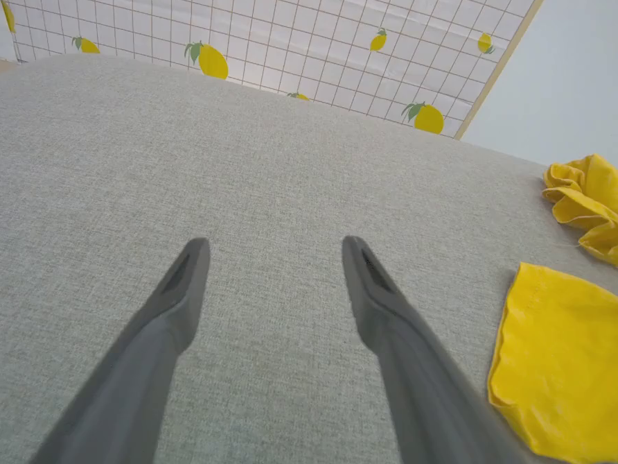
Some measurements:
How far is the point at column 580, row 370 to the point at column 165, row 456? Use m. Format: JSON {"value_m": 0.213}
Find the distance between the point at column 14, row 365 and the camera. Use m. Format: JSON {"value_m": 0.122}
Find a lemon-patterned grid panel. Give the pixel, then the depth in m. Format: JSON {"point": [305, 36], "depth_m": 0.785}
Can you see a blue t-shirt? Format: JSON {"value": false}
